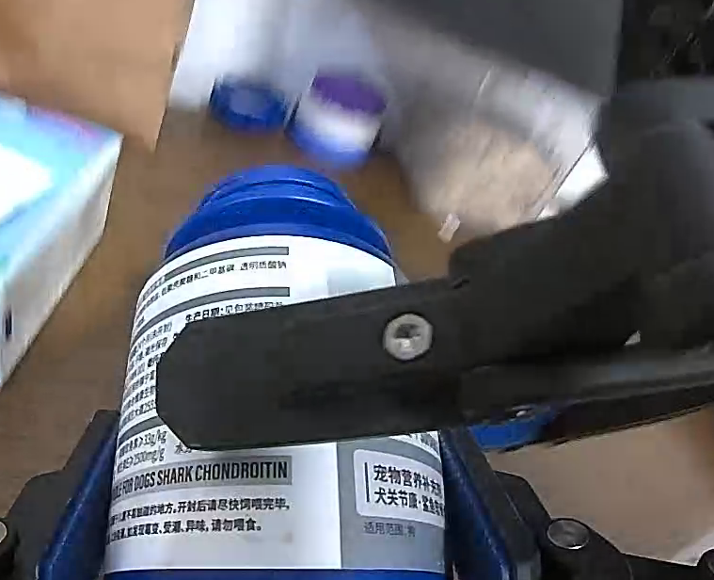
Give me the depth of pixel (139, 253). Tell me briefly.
From the lens, pixel (139, 253) is about 248 mm away.

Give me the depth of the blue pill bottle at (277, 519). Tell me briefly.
From the lens, the blue pill bottle at (277, 519) is about 73 mm away.

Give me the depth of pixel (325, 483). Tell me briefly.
From the lens, pixel (325, 483) is about 78 mm away.

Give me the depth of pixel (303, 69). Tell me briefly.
From the lens, pixel (303, 69) is about 385 mm away.

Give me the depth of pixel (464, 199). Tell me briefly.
From the lens, pixel (464, 199) is about 368 mm away.

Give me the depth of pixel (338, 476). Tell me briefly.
From the lens, pixel (338, 476) is about 79 mm away.

